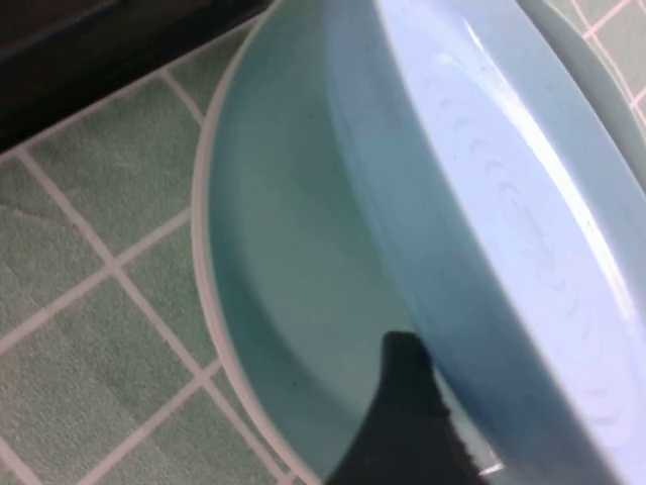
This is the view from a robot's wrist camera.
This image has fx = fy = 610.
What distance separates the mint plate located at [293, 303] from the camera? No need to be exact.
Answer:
Around 19 cm.
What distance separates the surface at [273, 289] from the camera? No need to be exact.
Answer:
Around 19 cm.
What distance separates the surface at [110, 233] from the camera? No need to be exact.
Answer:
Around 17 cm.
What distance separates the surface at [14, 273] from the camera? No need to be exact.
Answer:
Around 16 cm.
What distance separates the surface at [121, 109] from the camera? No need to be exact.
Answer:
Around 18 cm.
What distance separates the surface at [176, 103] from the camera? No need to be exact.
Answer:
Around 19 cm.
